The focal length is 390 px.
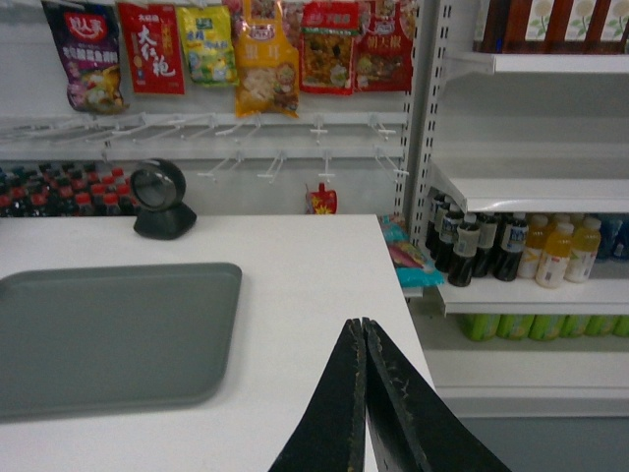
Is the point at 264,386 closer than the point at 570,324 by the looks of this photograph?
Yes

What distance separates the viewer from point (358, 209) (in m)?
1.261

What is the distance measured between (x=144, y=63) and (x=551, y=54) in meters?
0.949

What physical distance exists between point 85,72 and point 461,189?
3.254 feet

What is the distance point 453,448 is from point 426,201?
1.231m

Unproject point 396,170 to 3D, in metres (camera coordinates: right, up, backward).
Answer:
(0.221, 0.222, -1.199)

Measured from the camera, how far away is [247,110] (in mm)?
1081

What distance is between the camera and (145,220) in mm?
691

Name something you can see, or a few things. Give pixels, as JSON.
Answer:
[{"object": "shelf", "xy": [536, 192]}]

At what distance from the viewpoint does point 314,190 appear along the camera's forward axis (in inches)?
48.13

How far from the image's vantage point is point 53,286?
1.851 ft

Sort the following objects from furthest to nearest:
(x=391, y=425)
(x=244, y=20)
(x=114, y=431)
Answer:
(x=244, y=20)
(x=114, y=431)
(x=391, y=425)

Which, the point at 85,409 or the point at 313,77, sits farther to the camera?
the point at 313,77

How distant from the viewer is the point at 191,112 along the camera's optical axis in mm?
1105

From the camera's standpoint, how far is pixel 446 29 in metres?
1.032

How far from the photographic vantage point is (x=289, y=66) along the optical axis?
3.309 feet

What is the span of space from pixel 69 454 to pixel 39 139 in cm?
108.7

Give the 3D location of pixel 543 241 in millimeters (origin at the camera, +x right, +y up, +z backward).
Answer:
(593, 7, -1062)
